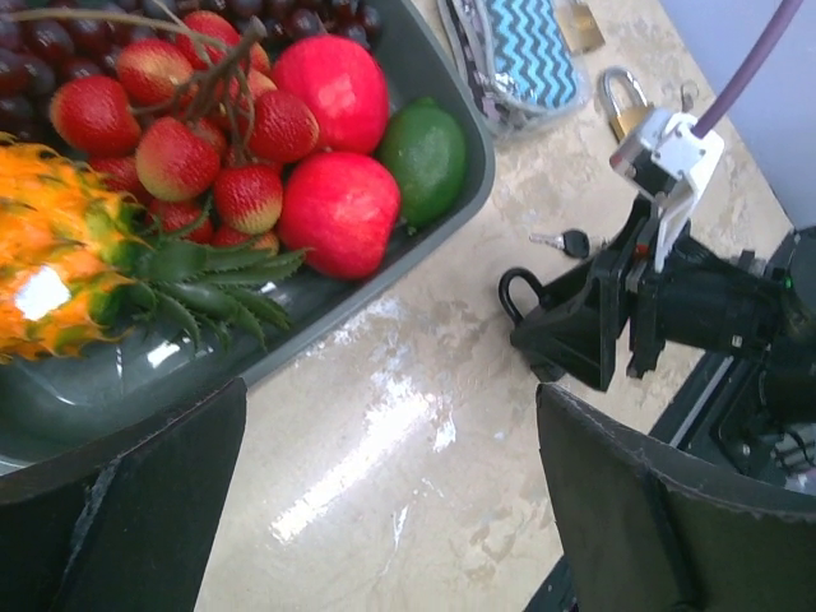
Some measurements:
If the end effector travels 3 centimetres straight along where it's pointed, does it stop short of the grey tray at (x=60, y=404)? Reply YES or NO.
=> YES
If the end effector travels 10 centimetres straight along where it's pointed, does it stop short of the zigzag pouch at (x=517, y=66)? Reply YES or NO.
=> YES
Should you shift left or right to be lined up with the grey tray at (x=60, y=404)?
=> left
